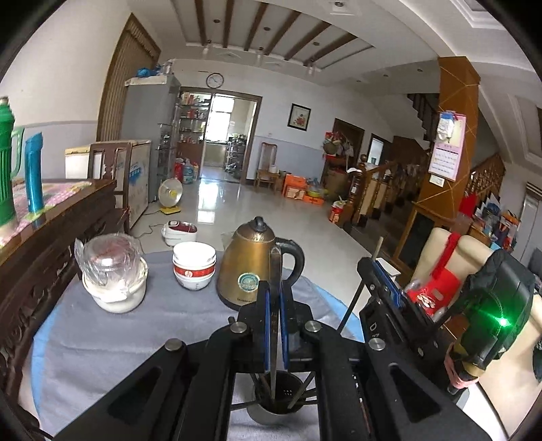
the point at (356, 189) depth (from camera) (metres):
3.04
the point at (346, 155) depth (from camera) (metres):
4.87
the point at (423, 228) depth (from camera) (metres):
1.77
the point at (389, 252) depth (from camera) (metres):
2.32
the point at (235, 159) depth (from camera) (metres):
4.67
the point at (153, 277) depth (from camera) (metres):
0.54
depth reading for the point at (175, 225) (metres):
1.73
